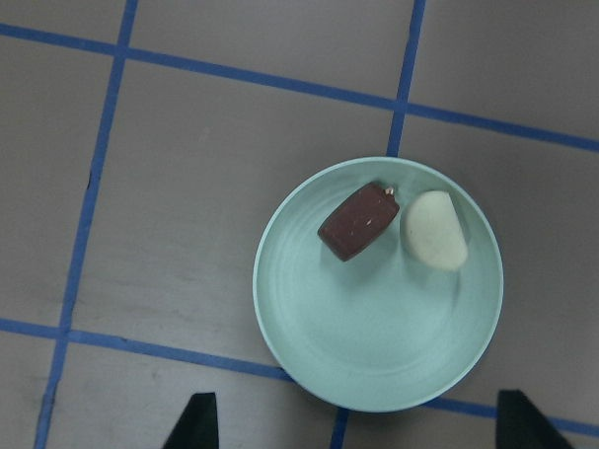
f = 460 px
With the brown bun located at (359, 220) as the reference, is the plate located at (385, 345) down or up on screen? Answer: down
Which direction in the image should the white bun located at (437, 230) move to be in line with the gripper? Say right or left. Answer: left
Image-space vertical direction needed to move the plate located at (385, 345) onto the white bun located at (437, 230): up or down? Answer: up
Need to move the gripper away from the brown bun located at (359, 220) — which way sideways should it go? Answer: left
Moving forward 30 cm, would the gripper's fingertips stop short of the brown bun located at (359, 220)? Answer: no
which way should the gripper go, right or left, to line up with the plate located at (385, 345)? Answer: right
